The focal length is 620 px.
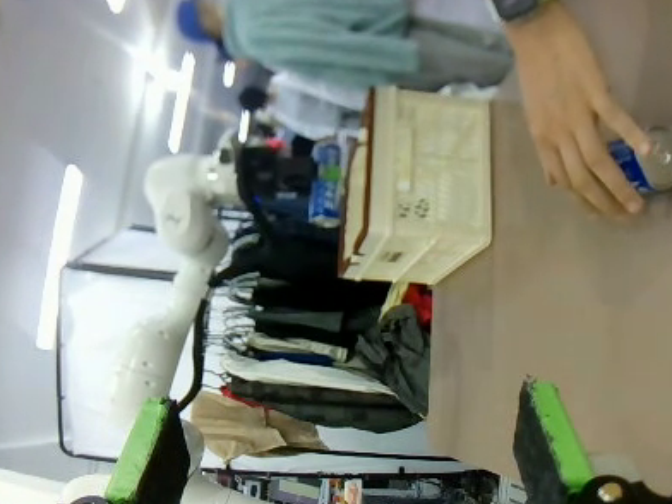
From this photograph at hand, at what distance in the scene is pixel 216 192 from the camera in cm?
106.4

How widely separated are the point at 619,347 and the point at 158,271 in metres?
2.092

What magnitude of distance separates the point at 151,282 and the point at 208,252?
134.7 centimetres

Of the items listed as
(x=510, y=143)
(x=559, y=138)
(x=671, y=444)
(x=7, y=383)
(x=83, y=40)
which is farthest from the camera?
(x=83, y=40)

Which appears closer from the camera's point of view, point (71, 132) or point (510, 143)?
point (510, 143)

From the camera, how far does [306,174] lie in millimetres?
1120

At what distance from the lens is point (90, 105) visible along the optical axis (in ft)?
9.472

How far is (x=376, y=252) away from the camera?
105.1cm

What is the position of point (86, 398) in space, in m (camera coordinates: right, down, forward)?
(-0.939, 0.565, 2.238)

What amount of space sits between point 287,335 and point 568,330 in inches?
55.53

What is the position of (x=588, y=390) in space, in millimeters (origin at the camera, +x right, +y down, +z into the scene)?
(255, 142, 599)

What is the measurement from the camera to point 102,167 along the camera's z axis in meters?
3.002

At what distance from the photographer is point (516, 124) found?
882 millimetres

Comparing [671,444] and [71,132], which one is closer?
[671,444]

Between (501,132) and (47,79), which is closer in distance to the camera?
(501,132)

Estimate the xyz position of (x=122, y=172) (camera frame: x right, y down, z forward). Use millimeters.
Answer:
(-1132, -414, 3216)

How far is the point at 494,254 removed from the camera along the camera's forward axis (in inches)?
37.23

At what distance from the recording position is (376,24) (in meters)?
1.873

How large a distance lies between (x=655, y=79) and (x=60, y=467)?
241.2 cm

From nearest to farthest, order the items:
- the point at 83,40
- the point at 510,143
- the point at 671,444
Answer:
the point at 671,444
the point at 510,143
the point at 83,40

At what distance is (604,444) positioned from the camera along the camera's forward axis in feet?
1.802

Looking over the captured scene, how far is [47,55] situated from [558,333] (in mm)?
2613

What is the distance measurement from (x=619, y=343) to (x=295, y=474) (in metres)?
1.737
